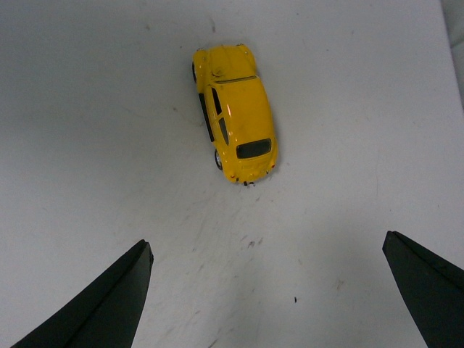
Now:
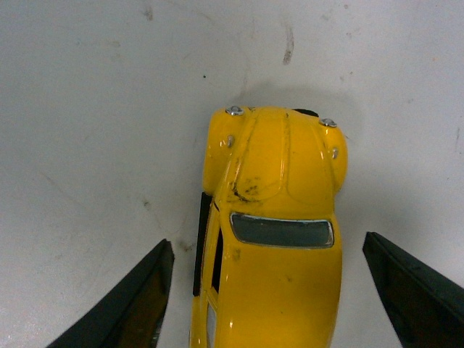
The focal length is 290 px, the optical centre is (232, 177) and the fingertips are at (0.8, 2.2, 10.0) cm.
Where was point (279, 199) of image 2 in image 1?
[230, 72]
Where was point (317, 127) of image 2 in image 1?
[236, 46]
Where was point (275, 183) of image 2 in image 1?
[227, 67]
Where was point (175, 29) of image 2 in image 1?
[161, 30]
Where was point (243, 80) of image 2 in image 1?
[198, 44]
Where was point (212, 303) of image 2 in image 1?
[220, 119]
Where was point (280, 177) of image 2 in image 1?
[228, 64]
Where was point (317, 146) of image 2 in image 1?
[238, 52]
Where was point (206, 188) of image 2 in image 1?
[200, 86]
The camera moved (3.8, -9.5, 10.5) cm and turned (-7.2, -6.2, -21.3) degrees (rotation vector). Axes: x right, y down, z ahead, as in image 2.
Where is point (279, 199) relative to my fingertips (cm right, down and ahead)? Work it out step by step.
In image 1: (230, 72)
Lens distortion: small
Without the rotation = (230, 72) rotated by (7.2, 6.2, 21.3) degrees = (310, 41)
Disparity in y = 41 - 199 = -158 px
Pixels from centre = 41 - 177 = -136 px
Depth = (focal length × move down - pixels from centre × move ahead) / disparity = (290 × (-9.5) - (-136) × 10.5) / (-158) = (-2755 - (-1428)) / (-158) = -1327 / (-158) = 8.4 cm
Right of the camera = (x - centre x) × depth / focal length = (279 - 232) × 8.4 / 290 = 1.4 cm
Down from the camera = (y - centre y) × depth / focal length = (199 - 177) × 8.4 / 290 = 0.6 cm
From the fingertips = (right, down, depth) - fingertips = (1.4, 0.6, 8.4) - (0.8, 2.2, 10.0) = (0.6, -1.6, -1.6) cm
Would closing now pinch that exact spot? no
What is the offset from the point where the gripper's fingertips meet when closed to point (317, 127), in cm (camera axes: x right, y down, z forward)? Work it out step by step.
In image 1: (236, 46)
Lens distortion: small
Without the rotation = (236, 46) rotated by (7.2, 6.2, 21.3) degrees = (327, 15)
Disparity in y = 15 - 127 = -112 px
Pixels from centre = 15 - 177 = -162 px
Depth = (focal length × move down - pixels from centre × move ahead) / disparity = (290 × (-9.5) - (-162) × 10.5) / (-112) = (-2755 - (-1701)) / (-112) = -1054 / (-112) = 9.4 cm
Right of the camera = (x - centre x) × depth / focal length = (317 - 232) × 9.4 / 290 = 2.8 cm
Down from the camera = (y - centre y) × depth / focal length = (127 - 177) × 9.4 / 290 = -1.6 cm
From the fingertips = (right, down, depth) - fingertips = (2.8, -1.6, 9.4) - (0.8, 2.2, 10.0) = (2.0, -3.8, -0.6) cm
Would closing now pinch that exact spot? no
